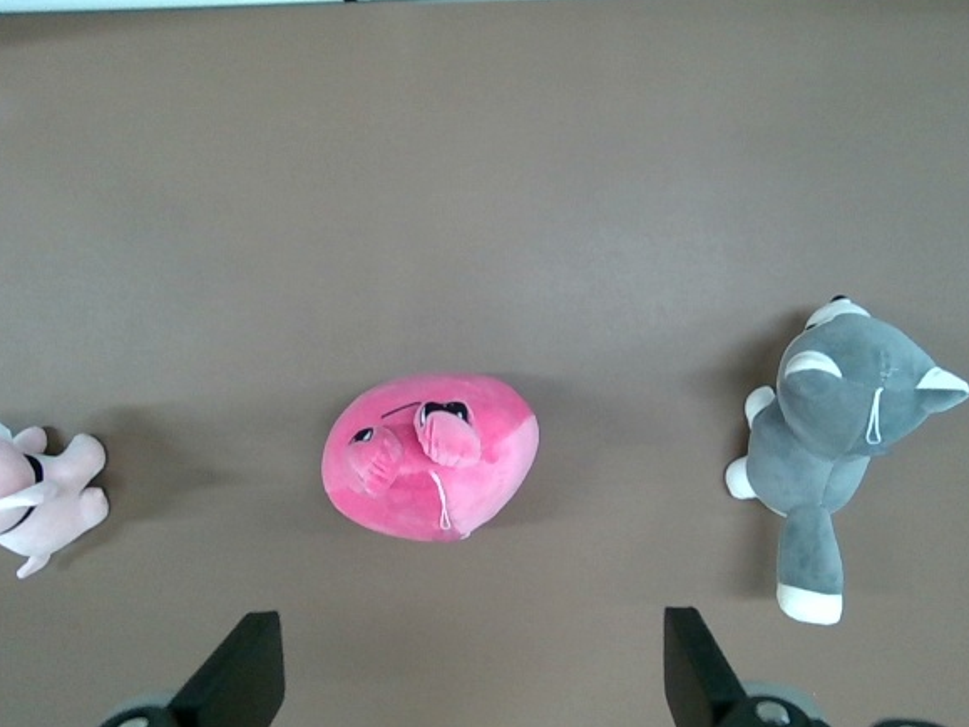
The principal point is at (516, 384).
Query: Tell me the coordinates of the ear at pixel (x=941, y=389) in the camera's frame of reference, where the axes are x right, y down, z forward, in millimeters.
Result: [318, 4, 480]
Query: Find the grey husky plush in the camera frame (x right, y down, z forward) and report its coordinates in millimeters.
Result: [259, 1, 486]
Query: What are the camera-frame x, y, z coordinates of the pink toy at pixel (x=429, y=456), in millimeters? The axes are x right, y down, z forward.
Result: [-64, 53, 477]
